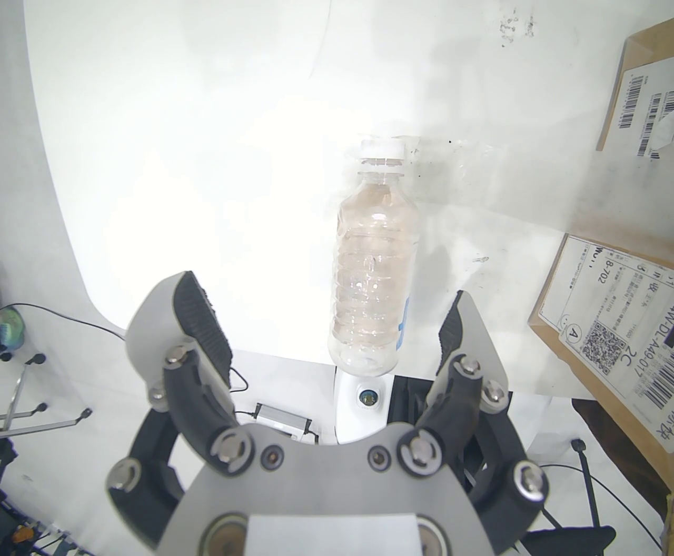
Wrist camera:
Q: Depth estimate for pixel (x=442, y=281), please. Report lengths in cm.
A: 23.4
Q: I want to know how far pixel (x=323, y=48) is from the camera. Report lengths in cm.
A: 16.9
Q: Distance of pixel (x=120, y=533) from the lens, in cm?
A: 187.6
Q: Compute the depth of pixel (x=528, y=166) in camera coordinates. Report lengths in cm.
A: 18.4
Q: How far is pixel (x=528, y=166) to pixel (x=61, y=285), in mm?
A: 1809
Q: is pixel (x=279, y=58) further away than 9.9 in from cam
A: No
